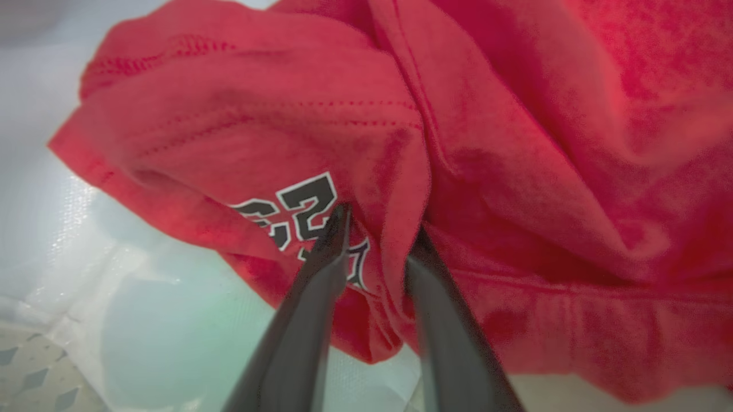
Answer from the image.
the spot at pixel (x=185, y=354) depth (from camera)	10.9 cm
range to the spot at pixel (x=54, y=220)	10.3 cm
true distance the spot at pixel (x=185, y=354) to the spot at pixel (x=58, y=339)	5.0 cm
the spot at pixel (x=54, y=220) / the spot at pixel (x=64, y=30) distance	7.1 cm
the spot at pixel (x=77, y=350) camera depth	10.2 cm
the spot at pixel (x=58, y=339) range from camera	10.1 cm
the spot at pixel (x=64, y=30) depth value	9.3 cm
